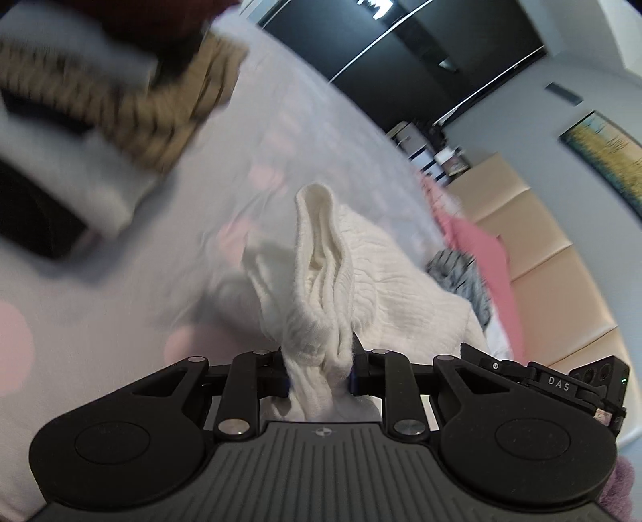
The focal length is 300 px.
- greater camera distance (the spot at (x=419, y=199), the spot at (x=73, y=246)): The spot at (x=419, y=199).
- the spot at (x=494, y=96) depth from viewpoint: 6.8 ft.
- the spot at (x=446, y=58) z distance from camera: 6.3 ft.
- the spot at (x=482, y=130) distance to camera: 6.7 ft.
- the spot at (x=386, y=176) z distance from camera: 3.4 ft.
